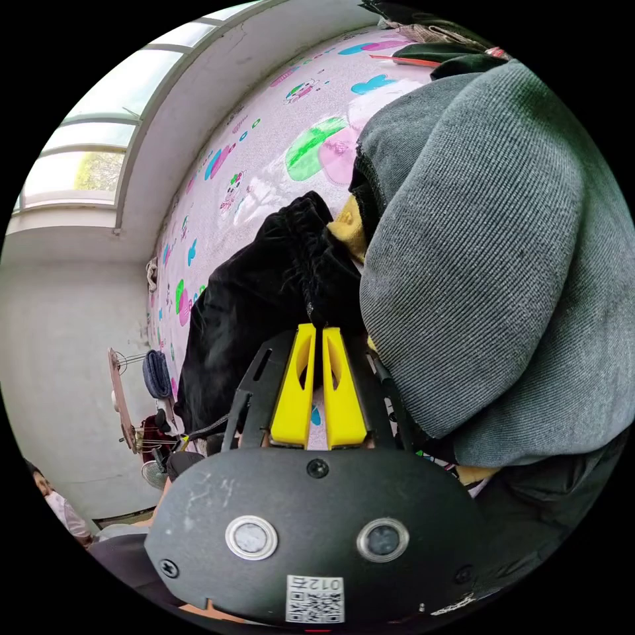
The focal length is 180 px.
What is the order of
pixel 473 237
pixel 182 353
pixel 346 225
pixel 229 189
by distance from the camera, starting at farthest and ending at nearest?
pixel 182 353, pixel 229 189, pixel 346 225, pixel 473 237

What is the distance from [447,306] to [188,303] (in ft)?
3.325

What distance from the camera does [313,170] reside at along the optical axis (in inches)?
13.46

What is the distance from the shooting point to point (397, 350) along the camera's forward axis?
14.3cm

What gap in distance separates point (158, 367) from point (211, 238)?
4.184 ft

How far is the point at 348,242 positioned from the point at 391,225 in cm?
15.8

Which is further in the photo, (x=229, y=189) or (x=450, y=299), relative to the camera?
(x=229, y=189)

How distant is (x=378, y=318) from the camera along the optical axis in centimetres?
15.4

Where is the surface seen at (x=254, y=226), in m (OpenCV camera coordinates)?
(-0.180, -0.276, 0.457)

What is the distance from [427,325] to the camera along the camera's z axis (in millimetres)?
121

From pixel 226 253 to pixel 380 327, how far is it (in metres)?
0.586

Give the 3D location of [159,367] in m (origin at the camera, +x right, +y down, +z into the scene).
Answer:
(-1.343, 0.348, 1.188)

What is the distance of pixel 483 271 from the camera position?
0.258 ft

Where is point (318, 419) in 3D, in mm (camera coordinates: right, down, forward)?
(-2, 189, 350)

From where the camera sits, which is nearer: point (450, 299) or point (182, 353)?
point (450, 299)

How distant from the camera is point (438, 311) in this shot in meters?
0.112

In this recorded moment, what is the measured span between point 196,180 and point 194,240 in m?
0.627

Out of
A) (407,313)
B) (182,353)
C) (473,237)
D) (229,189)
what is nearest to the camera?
(473,237)

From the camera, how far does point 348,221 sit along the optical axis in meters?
0.285

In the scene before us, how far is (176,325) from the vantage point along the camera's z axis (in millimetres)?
948

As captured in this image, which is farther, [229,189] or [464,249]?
[229,189]

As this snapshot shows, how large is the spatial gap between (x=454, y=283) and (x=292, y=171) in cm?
48.7

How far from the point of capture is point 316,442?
0.353m
